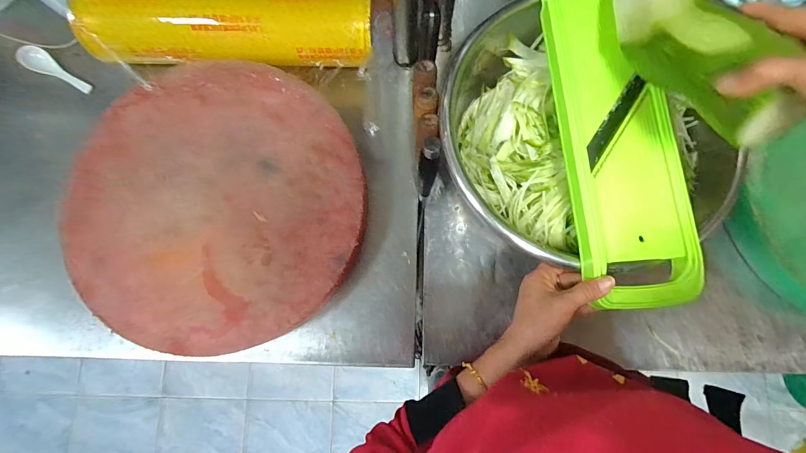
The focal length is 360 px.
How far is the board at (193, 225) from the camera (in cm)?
51.4
